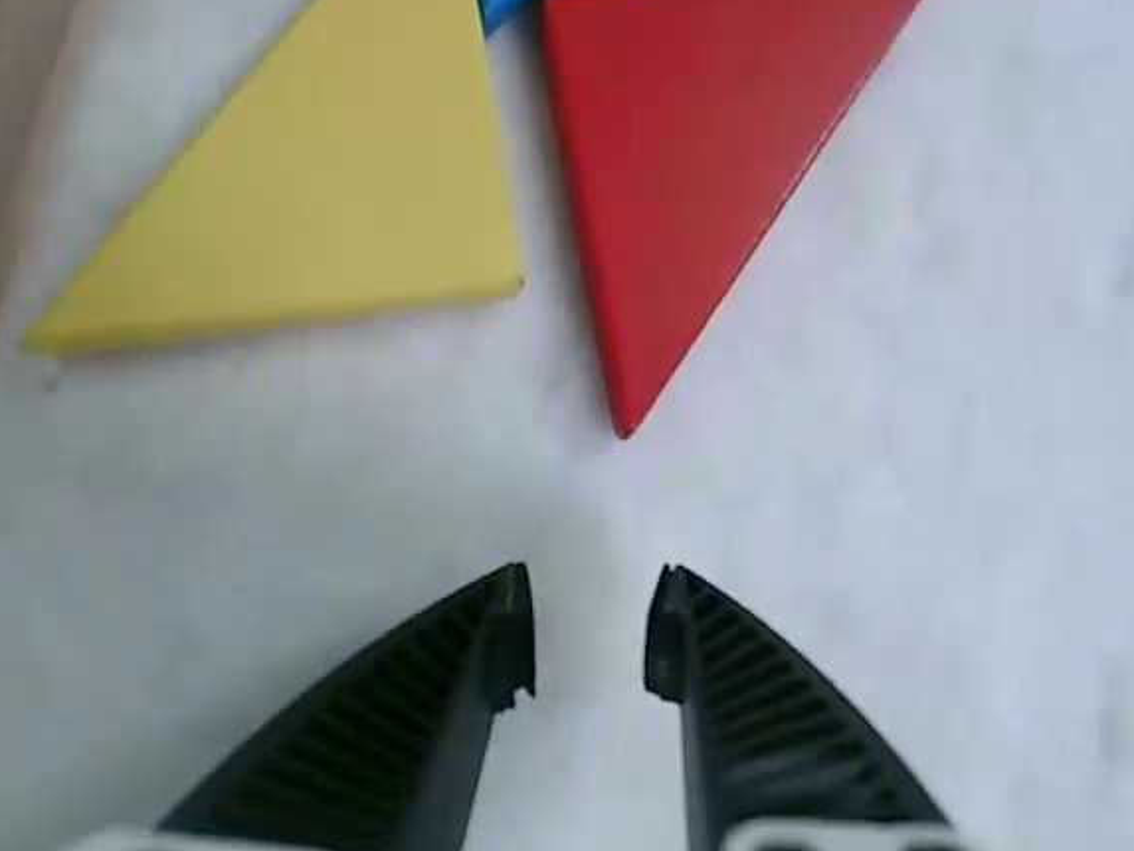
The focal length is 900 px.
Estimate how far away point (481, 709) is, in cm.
11.3
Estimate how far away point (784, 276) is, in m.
0.154
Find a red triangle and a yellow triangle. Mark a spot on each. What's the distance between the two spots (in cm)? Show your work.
Red triangle: pixel (697, 90), depth ≈ 14.7 cm
Yellow triangle: pixel (341, 192), depth ≈ 13.8 cm
Gap in the image plane ≈ 5.9 cm
Depth gap = 14.7 - 13.8 = 0.9 cm
Straight-line distance = √(gap in the image plane² + depth gap²) = √(5.9² + 0.9²) = 6.0 cm
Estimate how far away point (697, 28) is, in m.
0.148
